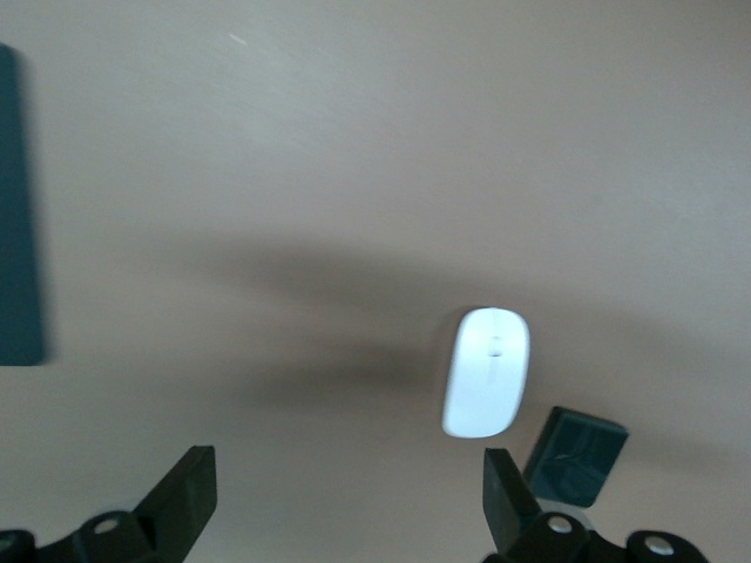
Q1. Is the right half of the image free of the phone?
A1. no

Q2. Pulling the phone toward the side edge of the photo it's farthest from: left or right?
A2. left

